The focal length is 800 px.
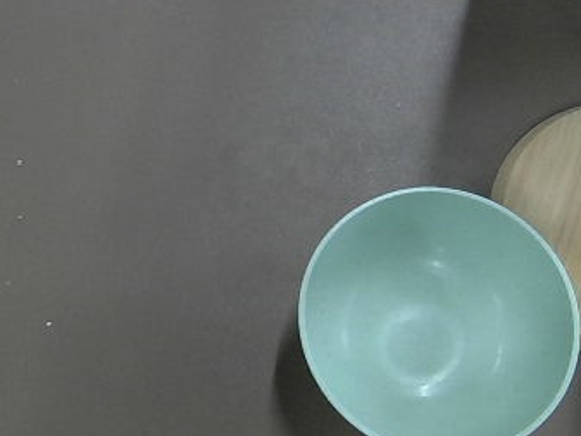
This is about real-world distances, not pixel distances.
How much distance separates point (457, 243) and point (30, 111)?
0.875 ft

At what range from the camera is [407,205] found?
0.422 m

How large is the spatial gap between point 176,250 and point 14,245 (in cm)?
9.6

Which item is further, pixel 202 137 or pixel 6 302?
pixel 202 137

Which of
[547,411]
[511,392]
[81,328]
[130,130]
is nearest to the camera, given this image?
[547,411]

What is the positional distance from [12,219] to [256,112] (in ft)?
0.525

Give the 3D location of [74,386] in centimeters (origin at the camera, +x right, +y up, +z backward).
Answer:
(-12.0, -9.4, -43.3)

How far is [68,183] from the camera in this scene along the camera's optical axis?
470mm

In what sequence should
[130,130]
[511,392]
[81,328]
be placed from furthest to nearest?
[130,130]
[81,328]
[511,392]

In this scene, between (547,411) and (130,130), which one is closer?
(547,411)

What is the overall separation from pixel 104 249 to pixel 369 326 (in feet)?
0.520

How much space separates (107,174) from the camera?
0.473 meters

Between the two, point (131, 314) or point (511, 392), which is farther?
point (131, 314)

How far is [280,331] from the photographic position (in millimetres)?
448

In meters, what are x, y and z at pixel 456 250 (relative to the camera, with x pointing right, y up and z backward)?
(0.088, -0.018, -0.438)

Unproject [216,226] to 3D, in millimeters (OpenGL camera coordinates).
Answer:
(-44, -5, -466)

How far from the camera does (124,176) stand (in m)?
0.473

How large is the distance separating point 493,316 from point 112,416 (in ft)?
0.698

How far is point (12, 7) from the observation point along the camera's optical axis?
506mm

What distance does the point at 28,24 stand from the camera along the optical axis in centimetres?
50.3

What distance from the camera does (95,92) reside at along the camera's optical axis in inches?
19.29

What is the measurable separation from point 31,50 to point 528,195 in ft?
1.028

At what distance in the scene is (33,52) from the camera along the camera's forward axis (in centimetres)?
49.7
